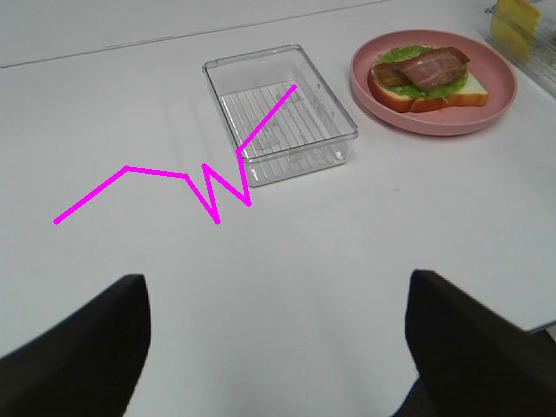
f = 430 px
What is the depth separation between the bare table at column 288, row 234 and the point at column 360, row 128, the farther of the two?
0.104 meters

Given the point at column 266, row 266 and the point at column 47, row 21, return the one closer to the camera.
the point at column 266, row 266

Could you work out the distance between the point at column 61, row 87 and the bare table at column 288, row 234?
0.399 meters

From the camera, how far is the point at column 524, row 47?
0.599 meters

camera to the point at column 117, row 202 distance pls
0.464 meters

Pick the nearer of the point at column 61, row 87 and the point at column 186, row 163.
the point at column 186, row 163

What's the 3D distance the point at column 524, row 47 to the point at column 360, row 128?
0.273 meters

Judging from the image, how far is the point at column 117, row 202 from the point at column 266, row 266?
0.181 meters

